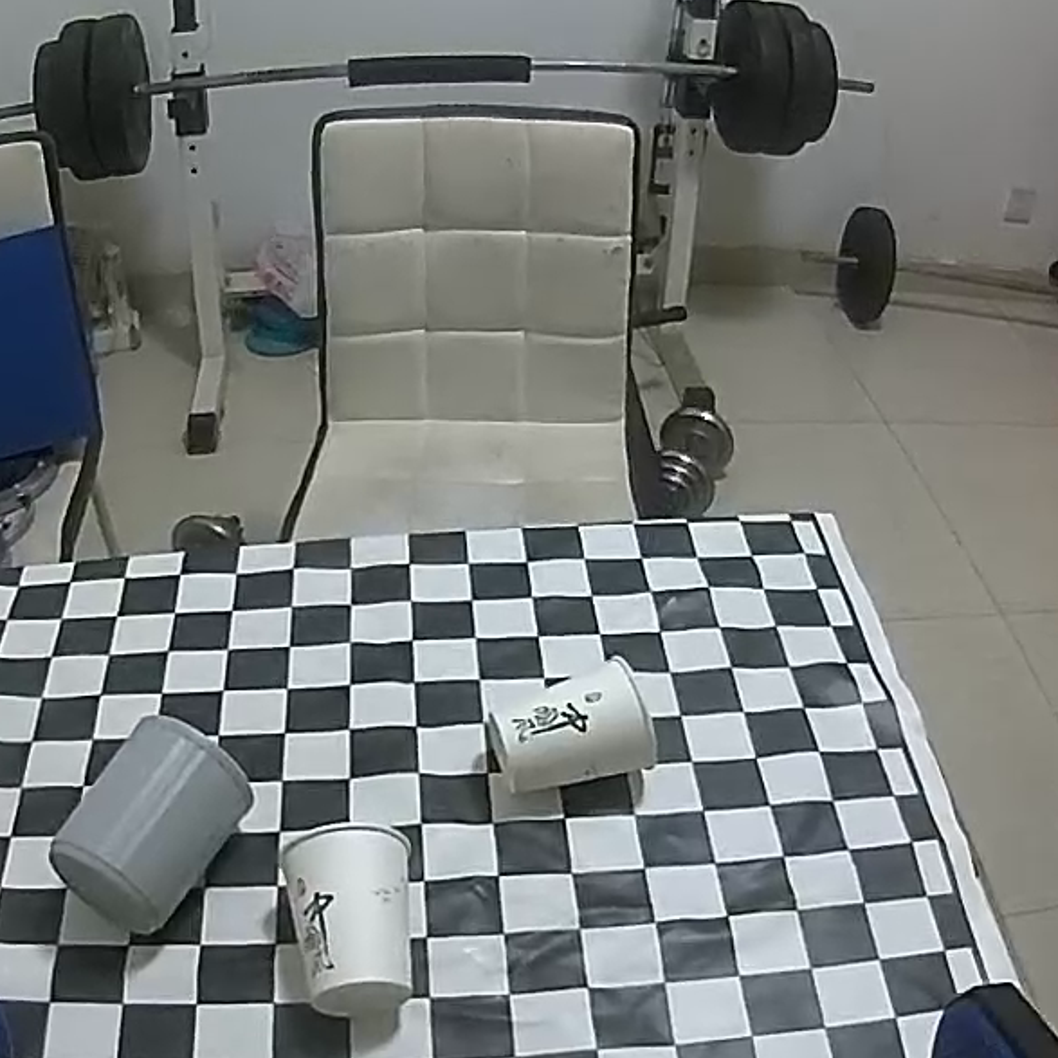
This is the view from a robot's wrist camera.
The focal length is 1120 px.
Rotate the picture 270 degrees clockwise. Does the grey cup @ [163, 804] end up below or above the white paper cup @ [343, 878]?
Below.
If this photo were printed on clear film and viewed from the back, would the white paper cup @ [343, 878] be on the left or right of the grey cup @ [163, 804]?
Left.
